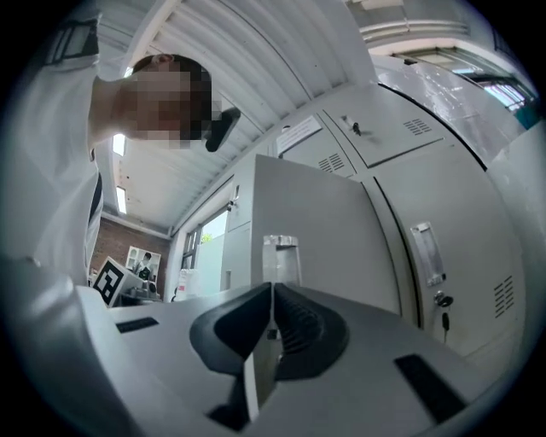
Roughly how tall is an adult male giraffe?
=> About 5 to 6 metres
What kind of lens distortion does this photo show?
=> Fisheye distortion
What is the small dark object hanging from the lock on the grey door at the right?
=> A key
Need depth of point (194, 187) from the camera.
=> 2.32 metres.
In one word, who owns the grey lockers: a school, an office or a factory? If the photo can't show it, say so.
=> Unknown
